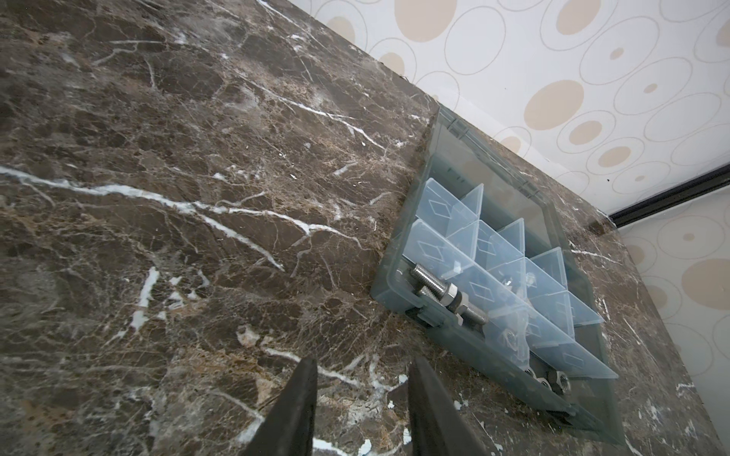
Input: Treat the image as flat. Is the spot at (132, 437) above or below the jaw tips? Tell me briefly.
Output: In the image, the spot at (132, 437) is below the jaw tips.
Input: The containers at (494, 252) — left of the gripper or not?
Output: No.
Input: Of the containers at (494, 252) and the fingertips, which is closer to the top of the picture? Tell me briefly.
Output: The containers at (494, 252) is closer to the top edge than the fingertips.
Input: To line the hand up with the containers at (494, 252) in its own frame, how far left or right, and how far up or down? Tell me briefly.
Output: You'd move 168 mm to the right and 82 mm down.
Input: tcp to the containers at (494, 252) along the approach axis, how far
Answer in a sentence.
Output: Along where the gripper points, the separation between its tips and the containers at (494, 252) is 209 mm.
